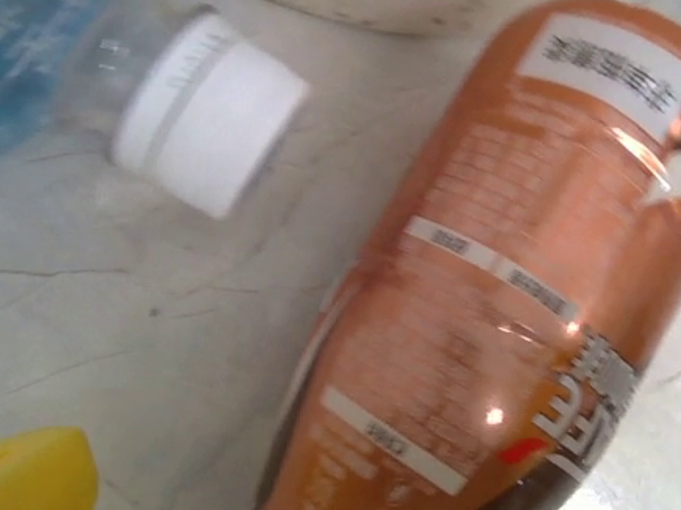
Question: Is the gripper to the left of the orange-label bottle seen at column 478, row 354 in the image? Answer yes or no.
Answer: yes

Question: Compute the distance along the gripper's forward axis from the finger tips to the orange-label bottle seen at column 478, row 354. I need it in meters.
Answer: The orange-label bottle seen at column 478, row 354: 0.008 meters.

